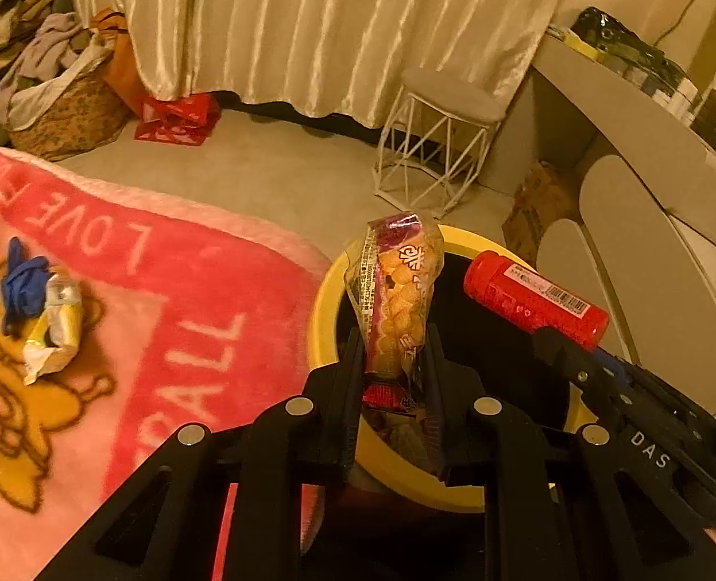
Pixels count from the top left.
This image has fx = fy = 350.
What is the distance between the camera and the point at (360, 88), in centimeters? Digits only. 116.5
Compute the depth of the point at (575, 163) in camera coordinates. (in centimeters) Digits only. 125.4
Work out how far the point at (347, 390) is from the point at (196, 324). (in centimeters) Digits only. 20.8
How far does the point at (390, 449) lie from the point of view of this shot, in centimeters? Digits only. 20.8
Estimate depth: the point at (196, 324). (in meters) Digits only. 0.258
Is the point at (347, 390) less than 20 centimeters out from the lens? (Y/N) Y
